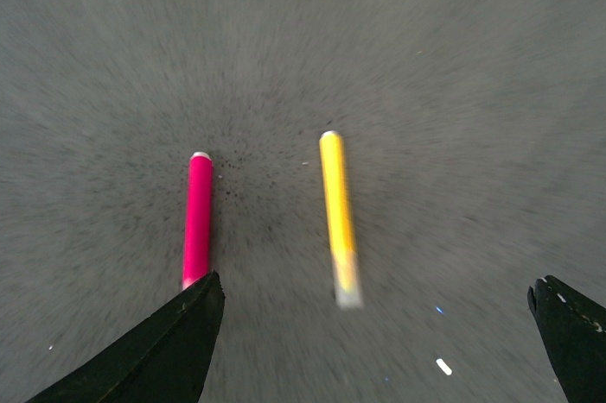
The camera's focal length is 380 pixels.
sideways move needed to align with the pink pen? I need it in cm. Number only. Count right as positive.

-11.0

How far apart are the jaw tips and the yellow marker? I need it in cm. Number only.

17.6

What is the forward (approach-axis) distance from the jaw tips to the pink pen? I need it in cm. Number only.

15.0

